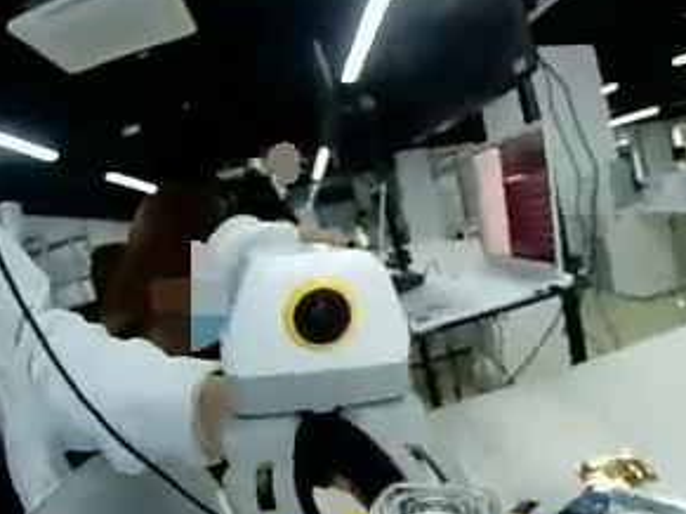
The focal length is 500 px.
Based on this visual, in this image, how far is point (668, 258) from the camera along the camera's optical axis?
3.389 m

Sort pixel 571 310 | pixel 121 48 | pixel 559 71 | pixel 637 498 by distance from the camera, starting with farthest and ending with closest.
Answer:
1. pixel 559 71
2. pixel 121 48
3. pixel 571 310
4. pixel 637 498

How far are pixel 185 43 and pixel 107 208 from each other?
121.92 inches

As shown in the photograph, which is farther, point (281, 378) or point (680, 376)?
point (680, 376)

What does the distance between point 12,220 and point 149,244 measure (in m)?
5.954

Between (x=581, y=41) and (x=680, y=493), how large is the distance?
5.314m

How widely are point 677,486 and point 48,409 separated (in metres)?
0.516

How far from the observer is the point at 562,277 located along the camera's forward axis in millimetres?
718

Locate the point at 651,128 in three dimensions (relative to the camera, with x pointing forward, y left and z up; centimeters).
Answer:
(480.1, -347.0, 157.1)

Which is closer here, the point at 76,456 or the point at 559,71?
the point at 76,456

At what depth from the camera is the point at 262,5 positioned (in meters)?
3.033

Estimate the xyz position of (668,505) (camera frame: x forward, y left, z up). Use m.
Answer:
(0.310, -0.263, -0.208)

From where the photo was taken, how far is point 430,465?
0.175m

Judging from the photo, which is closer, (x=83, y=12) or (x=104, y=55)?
(x=83, y=12)

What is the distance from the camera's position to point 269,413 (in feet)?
0.631

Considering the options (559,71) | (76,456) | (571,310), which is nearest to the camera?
(76,456)

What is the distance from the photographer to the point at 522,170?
0.794 metres

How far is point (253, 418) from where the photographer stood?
7.66 inches

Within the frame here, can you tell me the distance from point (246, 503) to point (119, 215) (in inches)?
249.48

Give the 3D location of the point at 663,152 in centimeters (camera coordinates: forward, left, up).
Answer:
(473.0, -357.5, 128.3)

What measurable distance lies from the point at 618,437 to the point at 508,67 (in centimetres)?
48.4

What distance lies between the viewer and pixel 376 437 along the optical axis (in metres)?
0.189

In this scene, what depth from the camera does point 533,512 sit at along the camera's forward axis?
377 mm
